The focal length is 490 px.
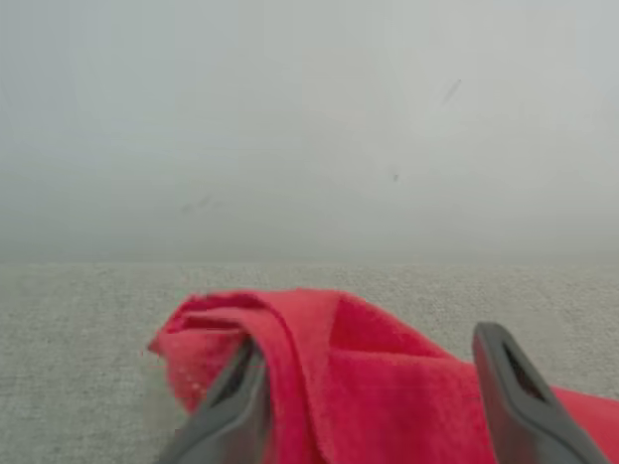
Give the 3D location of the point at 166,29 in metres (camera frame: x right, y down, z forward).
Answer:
(-0.092, -0.132, 0.337)

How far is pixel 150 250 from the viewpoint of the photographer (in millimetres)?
458

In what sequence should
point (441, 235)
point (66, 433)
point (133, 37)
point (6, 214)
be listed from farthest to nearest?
point (441, 235), point (6, 214), point (133, 37), point (66, 433)

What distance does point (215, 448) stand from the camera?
2.85 inches

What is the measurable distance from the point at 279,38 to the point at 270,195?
0.447 ft

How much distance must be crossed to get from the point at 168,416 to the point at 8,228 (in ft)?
1.113

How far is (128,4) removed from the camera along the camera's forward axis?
32.4 centimetres

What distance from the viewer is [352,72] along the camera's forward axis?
376 millimetres

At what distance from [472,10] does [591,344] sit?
0.264 meters

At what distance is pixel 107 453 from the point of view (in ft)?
0.452

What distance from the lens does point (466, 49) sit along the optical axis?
37.8cm

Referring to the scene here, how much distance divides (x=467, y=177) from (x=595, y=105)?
0.437 ft

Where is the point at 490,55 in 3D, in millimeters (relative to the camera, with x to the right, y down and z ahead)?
(145, -141, 383)

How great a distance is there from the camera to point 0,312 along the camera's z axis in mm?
178

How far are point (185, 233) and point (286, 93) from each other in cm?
15.9

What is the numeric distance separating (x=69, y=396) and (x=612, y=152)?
1.699 feet

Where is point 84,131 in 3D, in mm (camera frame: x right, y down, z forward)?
(-161, -72, 375)

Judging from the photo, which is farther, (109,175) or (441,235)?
(441,235)

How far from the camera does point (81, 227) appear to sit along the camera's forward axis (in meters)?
0.429

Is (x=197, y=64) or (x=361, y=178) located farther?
(x=361, y=178)

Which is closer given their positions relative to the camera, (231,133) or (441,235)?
(231,133)

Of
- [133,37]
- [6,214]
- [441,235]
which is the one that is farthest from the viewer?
[441,235]

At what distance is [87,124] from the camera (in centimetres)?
37.2
